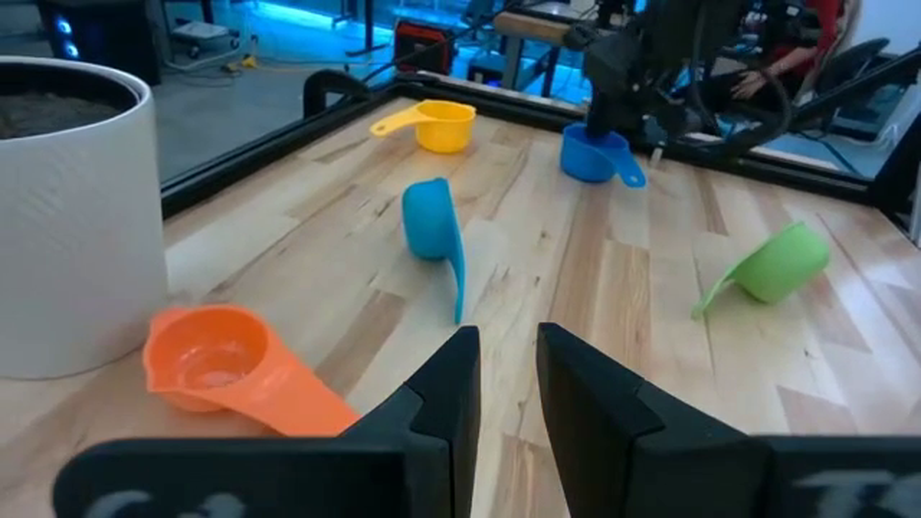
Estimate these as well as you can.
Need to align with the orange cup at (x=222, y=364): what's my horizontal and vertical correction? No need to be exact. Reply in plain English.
Lining up the fingers on the orange cup at (x=222, y=364) means moving them 15 cm left and 9 cm down.
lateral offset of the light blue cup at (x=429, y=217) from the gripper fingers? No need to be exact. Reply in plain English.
The TCP must translate sideways to align with the light blue cup at (x=429, y=217), by 4 cm left.
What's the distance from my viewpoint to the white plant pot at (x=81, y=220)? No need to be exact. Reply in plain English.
The distance from the camera to the white plant pot at (x=81, y=220) is 22 cm.
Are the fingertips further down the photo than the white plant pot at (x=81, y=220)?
Yes.
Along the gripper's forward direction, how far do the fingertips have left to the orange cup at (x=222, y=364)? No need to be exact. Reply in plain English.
In the gripper's forward direction, the gap from the tips to the orange cup at (x=222, y=364) measures 13 cm.
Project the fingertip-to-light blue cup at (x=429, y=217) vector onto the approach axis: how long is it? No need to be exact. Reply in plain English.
The fingertips would come level with the light blue cup at (x=429, y=217) after a forward move of 26 cm.
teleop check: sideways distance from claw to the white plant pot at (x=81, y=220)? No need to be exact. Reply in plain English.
The side-to-side move that centers the gripper on the white plant pot at (x=81, y=220) is 19 cm left.
